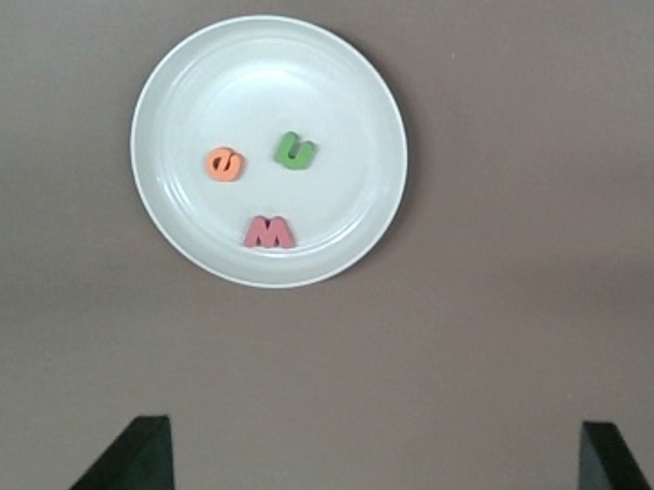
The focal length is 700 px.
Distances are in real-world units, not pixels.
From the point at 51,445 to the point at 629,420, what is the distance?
0.48 m

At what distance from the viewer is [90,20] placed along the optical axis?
0.52m

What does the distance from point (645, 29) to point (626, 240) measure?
159 millimetres

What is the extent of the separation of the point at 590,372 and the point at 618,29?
0.27 metres

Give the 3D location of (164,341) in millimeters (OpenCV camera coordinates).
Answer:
(-128, 76, 593)

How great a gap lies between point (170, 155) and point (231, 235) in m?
0.07

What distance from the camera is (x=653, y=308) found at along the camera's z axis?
523mm

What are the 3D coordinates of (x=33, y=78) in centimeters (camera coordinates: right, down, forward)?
(-21.6, -12.5, 54.2)

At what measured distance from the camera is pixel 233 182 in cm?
53.8

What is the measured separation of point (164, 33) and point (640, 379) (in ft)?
1.49

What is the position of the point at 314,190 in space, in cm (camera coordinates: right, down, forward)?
(-0.8, -4.2, 53.1)

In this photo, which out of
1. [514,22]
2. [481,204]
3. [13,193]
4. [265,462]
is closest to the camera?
[514,22]

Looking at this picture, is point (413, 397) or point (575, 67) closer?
point (575, 67)

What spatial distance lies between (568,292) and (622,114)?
0.14 metres

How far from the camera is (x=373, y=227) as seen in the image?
0.52 metres

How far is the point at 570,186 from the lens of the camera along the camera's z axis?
505 mm

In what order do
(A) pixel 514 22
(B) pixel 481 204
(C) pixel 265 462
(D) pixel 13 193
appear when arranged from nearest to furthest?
(A) pixel 514 22, (B) pixel 481 204, (D) pixel 13 193, (C) pixel 265 462

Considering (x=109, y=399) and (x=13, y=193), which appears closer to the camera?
(x=13, y=193)

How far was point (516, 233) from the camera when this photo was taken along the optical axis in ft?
1.71

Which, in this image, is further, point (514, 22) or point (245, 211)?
point (245, 211)

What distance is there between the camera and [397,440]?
23.23 inches

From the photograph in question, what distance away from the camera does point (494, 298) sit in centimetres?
54.0

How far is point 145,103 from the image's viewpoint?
20.03 inches
